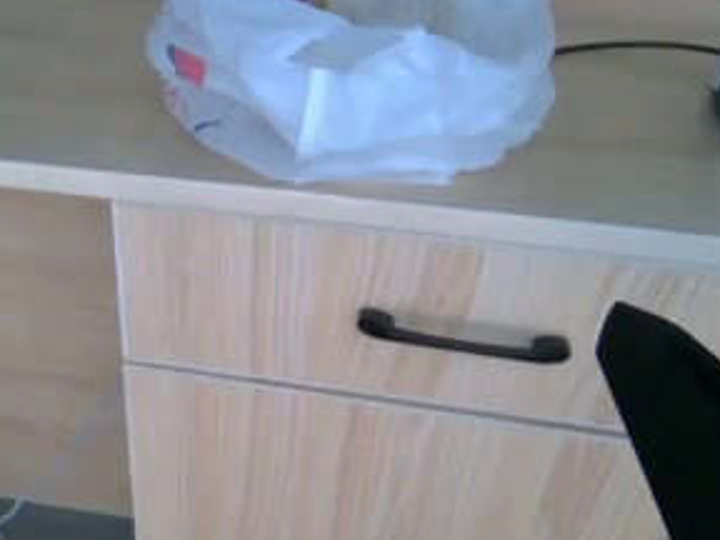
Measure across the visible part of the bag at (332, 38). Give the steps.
Actual span ≈ 22.3 cm
Endpoints: (148, 38), (553, 38)
Span in pixels = 553 - 148 = 405 px
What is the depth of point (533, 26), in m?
0.47
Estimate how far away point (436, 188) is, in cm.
43.0
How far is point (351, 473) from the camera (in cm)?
55.6
